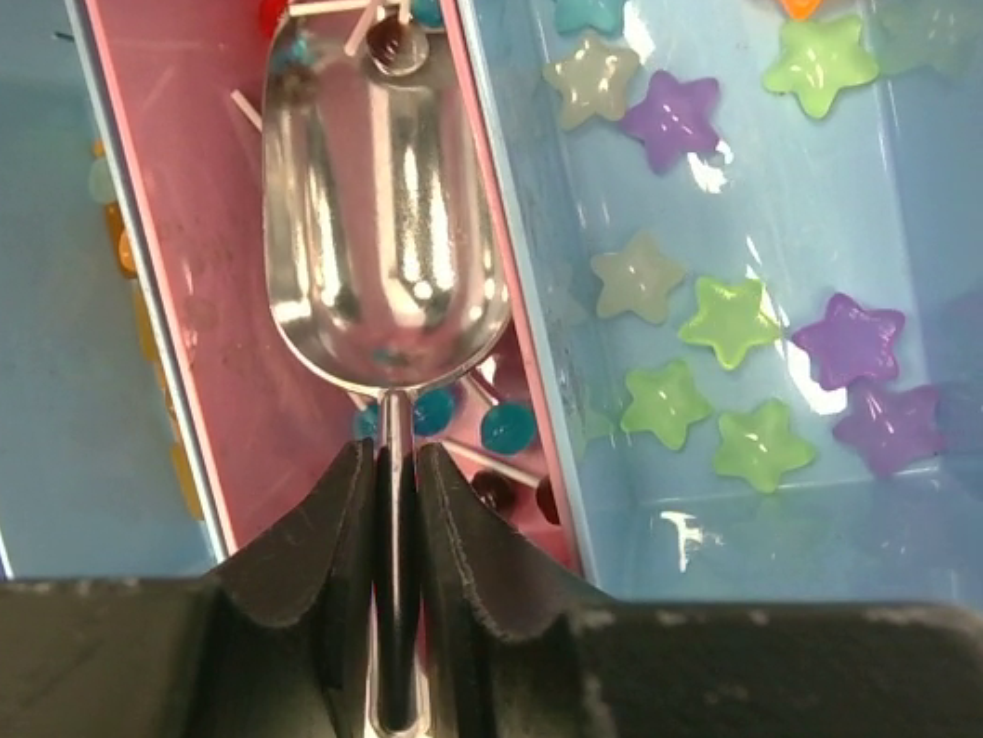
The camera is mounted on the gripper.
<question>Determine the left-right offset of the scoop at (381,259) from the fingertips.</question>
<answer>3 mm left, approximately.</answer>
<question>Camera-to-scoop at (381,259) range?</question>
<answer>The depth is 154 mm.</answer>
